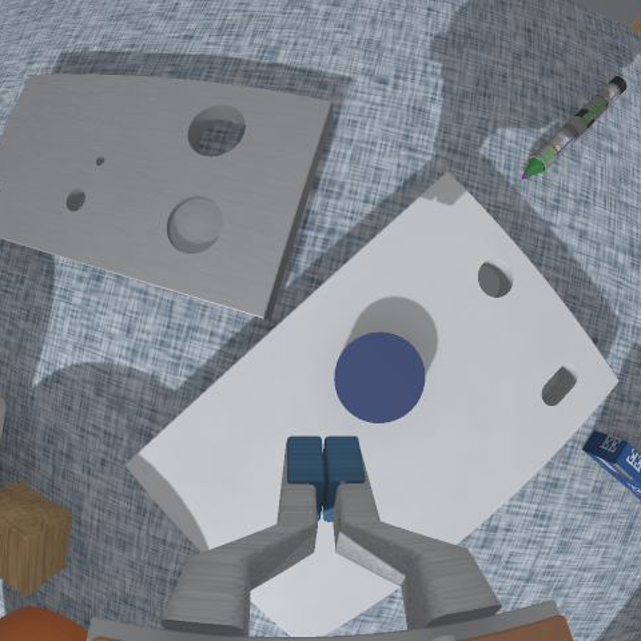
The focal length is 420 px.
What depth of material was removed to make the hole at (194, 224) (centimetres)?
0.4 centimeters
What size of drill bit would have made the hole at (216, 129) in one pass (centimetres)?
2.9 centimeters
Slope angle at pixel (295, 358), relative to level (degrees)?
0 degrees
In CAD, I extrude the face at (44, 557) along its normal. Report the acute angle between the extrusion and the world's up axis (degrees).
90 degrees
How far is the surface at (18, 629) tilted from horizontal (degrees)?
84 degrees
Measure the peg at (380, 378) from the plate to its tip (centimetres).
1.0 centimeters
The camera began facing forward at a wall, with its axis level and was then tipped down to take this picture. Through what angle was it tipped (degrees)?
86 degrees
